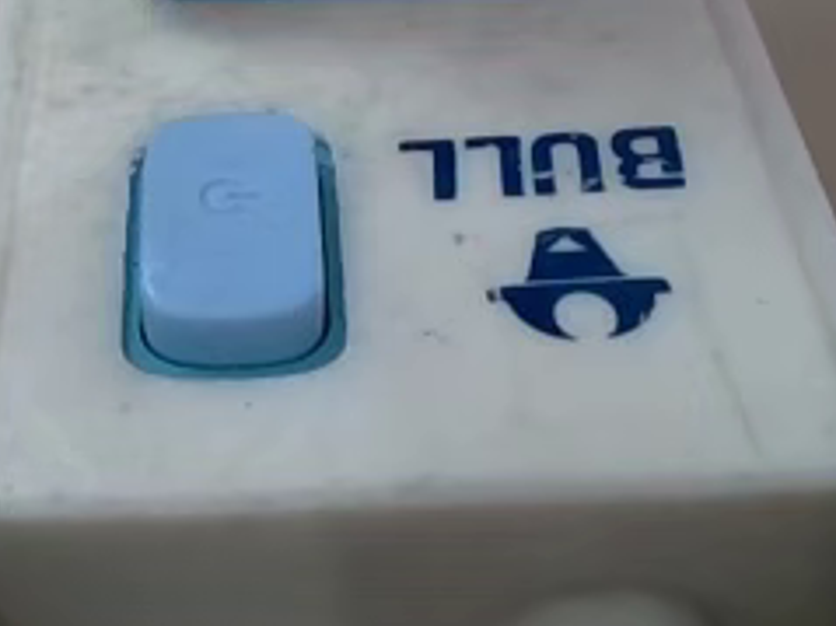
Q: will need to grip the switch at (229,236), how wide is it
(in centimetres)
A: 1.1
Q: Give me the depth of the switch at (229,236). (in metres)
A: 0.079
